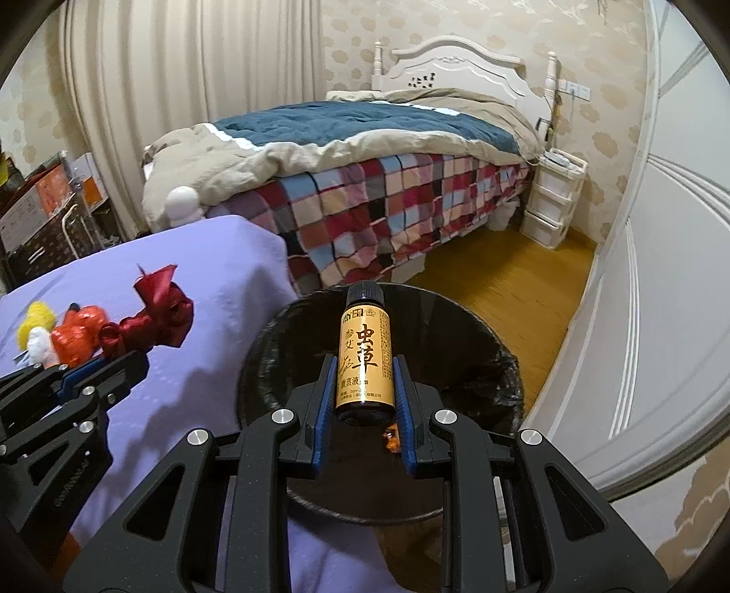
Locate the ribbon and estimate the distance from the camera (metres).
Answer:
(158,315), 0.125 metres

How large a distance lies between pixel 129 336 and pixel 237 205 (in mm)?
393

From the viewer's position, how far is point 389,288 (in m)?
0.344

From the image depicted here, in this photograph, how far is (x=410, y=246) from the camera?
0.865 meters

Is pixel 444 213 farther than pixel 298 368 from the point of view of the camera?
Yes

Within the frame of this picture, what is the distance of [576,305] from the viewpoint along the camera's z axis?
1.090m

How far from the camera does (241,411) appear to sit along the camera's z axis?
0.699ft

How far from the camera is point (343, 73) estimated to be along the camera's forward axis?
6.461 feet

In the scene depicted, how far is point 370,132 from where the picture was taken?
59.1 cm

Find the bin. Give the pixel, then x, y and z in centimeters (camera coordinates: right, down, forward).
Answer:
(479, 347), at (12.6, 5.9, 29.1)

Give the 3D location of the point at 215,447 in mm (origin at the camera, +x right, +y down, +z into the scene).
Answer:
(-42, 43, 62)

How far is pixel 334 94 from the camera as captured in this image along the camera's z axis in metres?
1.654

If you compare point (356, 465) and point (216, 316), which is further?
point (356, 465)

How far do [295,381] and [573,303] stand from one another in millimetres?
1353

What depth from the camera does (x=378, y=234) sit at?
0.730 meters

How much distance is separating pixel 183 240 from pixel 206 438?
324mm

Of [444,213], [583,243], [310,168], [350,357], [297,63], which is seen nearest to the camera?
[350,357]

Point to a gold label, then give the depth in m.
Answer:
[365,356], 0.109 m

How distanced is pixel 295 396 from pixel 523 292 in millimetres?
1306

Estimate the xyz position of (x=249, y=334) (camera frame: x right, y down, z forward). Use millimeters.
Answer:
(-114, 39, 256)
